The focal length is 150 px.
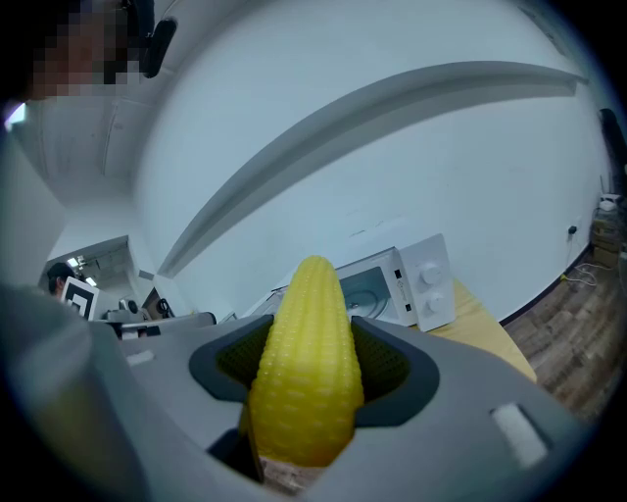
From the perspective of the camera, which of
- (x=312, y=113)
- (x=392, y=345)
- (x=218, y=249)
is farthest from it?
(x=218, y=249)

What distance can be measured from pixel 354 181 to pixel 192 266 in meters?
1.66

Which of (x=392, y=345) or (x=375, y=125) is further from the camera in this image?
(x=375, y=125)

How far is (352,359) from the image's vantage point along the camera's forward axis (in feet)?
0.26

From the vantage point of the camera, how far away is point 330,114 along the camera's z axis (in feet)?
1.67

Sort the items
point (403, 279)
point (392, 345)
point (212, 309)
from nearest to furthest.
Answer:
point (392, 345) → point (403, 279) → point (212, 309)

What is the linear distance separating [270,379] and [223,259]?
47.80 inches

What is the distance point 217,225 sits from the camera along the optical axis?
3.305 feet

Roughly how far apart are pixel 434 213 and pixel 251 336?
786 mm

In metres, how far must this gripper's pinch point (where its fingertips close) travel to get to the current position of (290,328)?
0.02

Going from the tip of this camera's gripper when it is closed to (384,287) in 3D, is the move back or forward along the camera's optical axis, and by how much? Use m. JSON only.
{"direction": "forward", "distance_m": 0.401}

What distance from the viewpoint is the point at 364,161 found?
0.60 meters

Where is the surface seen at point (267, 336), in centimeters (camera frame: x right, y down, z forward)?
(-3.2, 6.5, 9.4)

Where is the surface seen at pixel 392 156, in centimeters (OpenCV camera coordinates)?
(35.6, -40.3, 55.7)

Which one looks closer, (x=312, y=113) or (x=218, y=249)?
(x=312, y=113)

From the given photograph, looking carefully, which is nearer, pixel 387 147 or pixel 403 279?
pixel 403 279

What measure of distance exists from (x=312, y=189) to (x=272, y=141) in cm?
29.0

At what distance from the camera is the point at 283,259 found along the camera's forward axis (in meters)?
0.87

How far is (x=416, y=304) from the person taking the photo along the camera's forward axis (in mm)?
282

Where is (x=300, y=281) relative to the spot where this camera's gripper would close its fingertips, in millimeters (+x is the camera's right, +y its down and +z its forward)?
(-4, -22, 19)

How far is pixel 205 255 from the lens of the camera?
3.785 ft

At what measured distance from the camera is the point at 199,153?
0.70 metres

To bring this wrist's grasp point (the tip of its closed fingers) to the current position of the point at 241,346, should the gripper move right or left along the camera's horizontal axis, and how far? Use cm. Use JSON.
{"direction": "left", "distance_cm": 3.2}

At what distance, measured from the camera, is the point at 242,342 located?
68 mm

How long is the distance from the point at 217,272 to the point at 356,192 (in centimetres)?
123.7

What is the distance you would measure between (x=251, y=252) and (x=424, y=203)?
1.02m

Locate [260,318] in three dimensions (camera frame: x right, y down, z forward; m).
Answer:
(-0.038, 0.051, 0.096)
